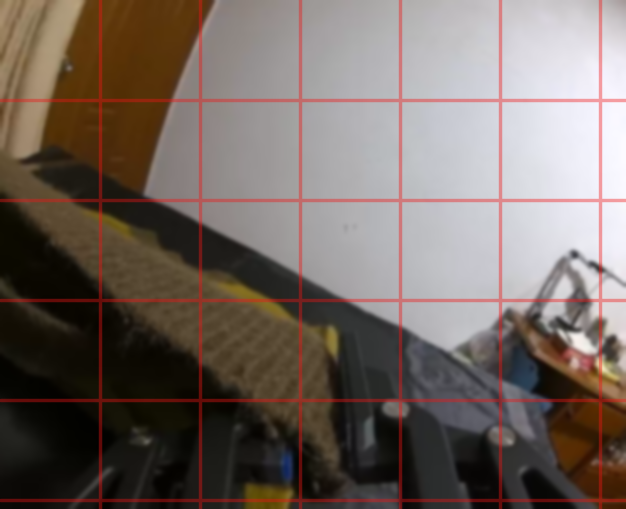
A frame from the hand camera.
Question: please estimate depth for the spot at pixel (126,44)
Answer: 1.20 metres

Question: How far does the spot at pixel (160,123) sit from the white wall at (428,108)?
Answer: 1.43 metres

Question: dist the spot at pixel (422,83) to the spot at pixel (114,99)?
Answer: 1.46 metres

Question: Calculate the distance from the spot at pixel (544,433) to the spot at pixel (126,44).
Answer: 1.92 metres

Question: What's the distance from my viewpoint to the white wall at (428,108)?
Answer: 1.45 metres

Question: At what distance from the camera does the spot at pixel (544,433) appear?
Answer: 0.43 metres

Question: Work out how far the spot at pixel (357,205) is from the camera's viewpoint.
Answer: 1.65 metres

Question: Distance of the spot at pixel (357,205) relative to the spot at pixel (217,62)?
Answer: 1.08 metres

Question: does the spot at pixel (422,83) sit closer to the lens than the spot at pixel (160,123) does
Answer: Yes

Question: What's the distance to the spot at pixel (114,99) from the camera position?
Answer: 1.33 metres

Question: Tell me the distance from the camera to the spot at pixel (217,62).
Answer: 1.62 metres

